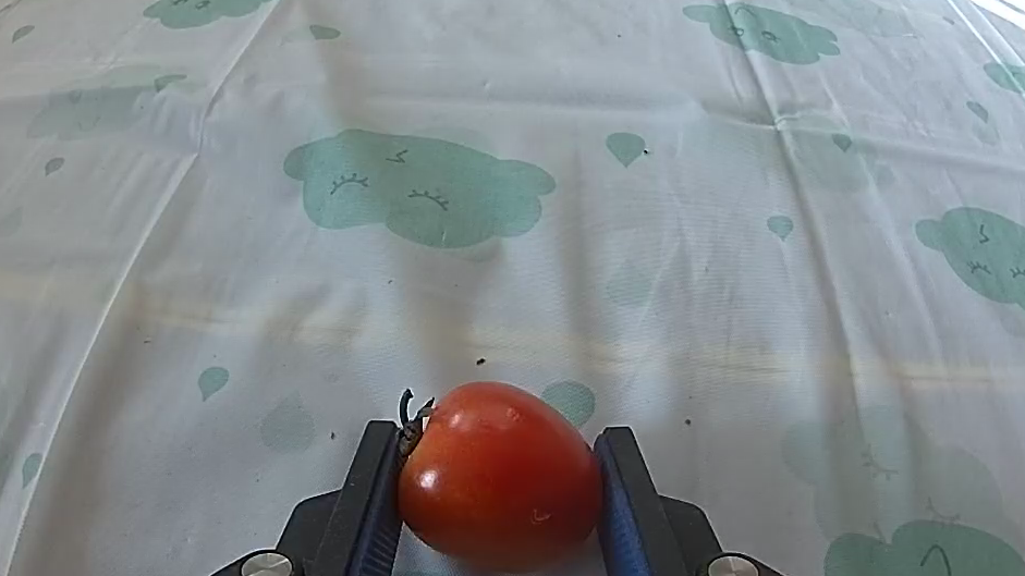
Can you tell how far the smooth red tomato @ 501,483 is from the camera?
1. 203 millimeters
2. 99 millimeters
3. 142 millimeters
2. 99 millimeters
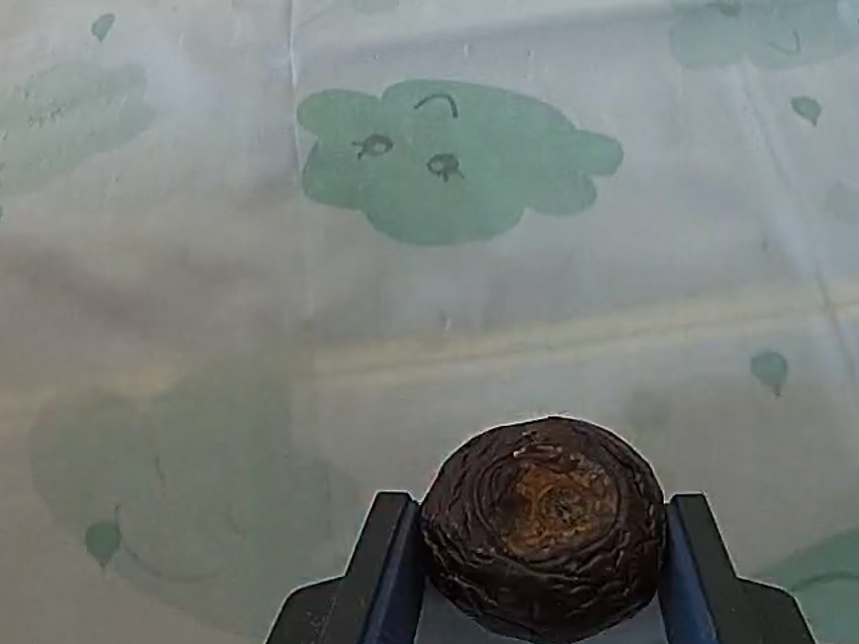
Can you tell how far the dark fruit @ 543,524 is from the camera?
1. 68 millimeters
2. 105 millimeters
2. 105 millimeters
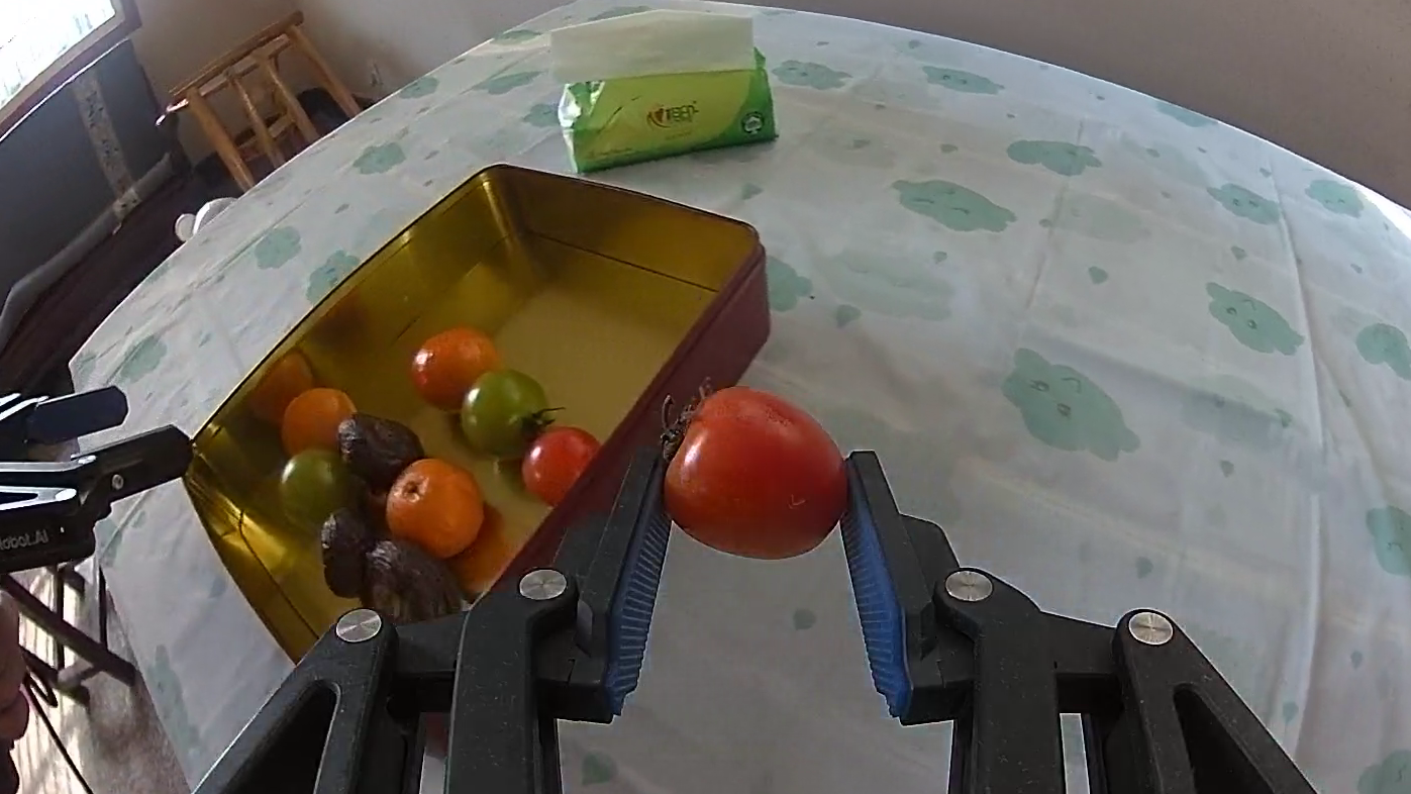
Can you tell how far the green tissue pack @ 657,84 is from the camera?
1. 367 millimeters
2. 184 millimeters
1. 367 millimeters
